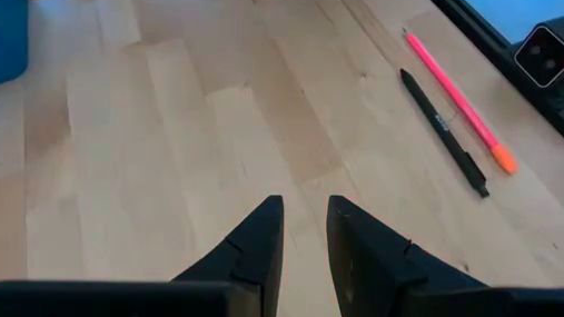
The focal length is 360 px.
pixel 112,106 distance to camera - 37.5 centimeters
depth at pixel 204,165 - 33.3 centimeters
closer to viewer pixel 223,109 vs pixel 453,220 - pixel 453,220
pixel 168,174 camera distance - 33.1 centimeters
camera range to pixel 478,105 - 34.6 centimeters
